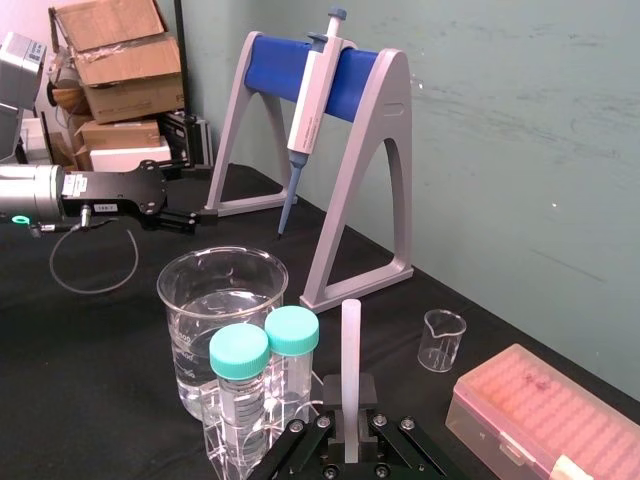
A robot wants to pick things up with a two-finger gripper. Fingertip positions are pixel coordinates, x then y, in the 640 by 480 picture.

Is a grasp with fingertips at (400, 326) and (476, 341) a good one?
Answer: Yes

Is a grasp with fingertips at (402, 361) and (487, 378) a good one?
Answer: No

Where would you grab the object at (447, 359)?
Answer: [[408, 334], [469, 355]]

